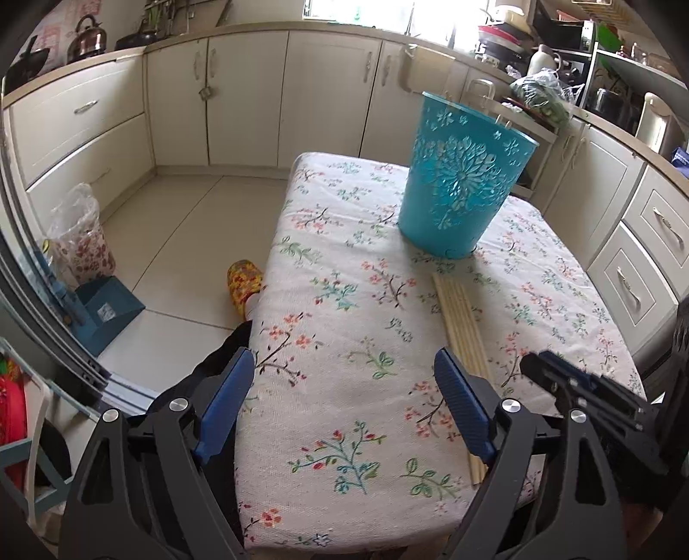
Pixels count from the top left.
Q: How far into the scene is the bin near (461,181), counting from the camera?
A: Roughly 21.2 cm from the viewpoint.
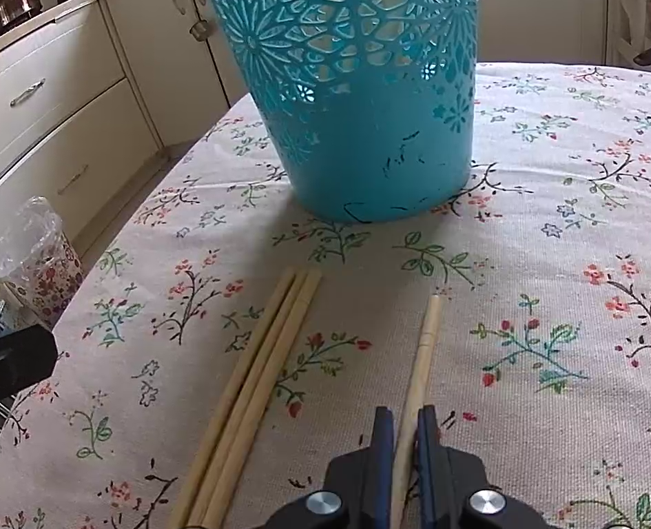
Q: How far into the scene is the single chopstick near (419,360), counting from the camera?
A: Roughly 13.9 cm from the viewpoint.
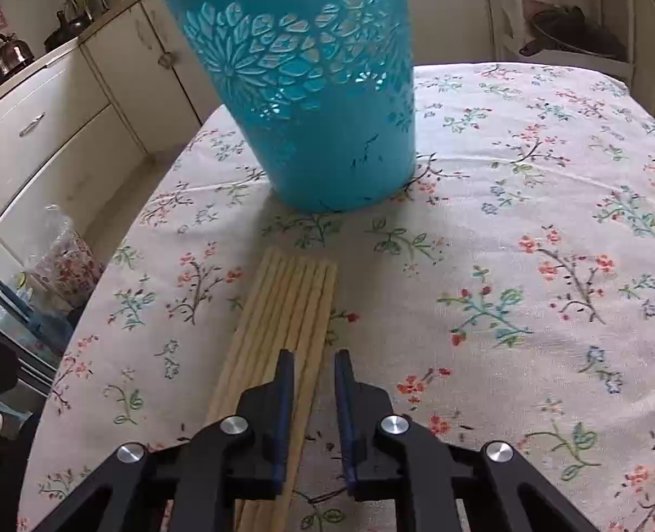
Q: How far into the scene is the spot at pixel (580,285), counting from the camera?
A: Roughly 12.8 cm from the viewpoint.
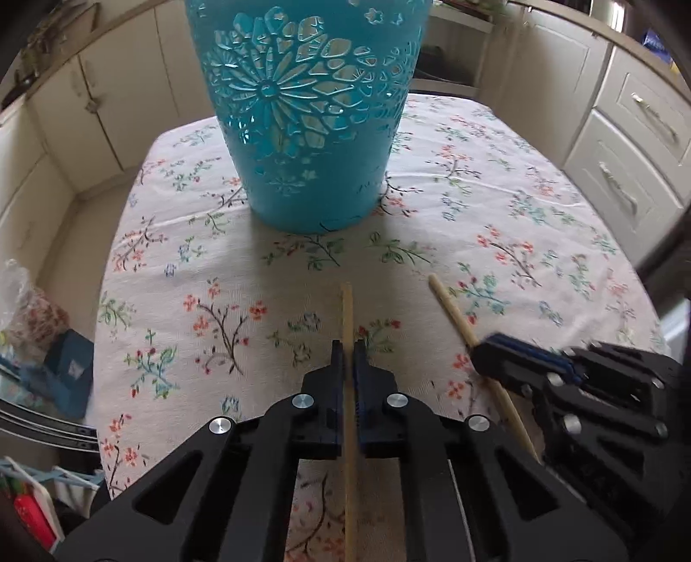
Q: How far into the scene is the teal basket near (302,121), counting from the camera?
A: Roughly 9.9 cm from the viewpoint.
